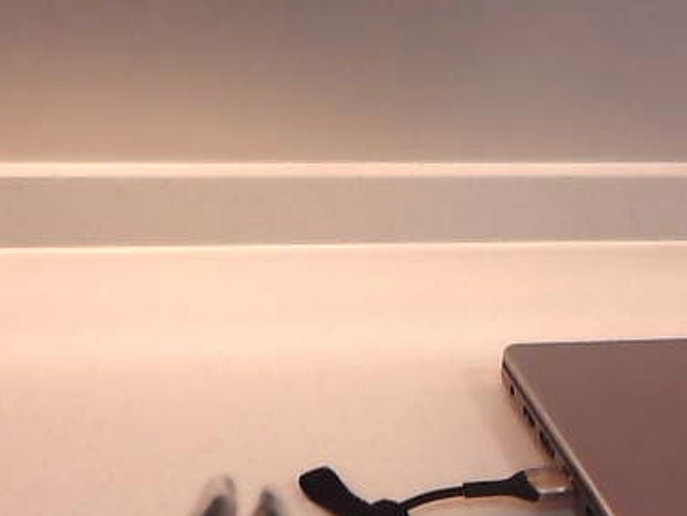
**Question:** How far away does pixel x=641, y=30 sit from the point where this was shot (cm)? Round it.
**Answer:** 53 cm

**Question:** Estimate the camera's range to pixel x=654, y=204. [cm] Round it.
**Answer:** 57 cm

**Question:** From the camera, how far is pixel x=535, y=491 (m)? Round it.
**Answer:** 0.32 m

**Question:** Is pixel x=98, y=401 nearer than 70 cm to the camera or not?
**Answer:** yes

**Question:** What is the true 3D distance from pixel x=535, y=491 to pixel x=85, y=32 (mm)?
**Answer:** 352 mm

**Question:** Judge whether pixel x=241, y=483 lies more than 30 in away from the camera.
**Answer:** no

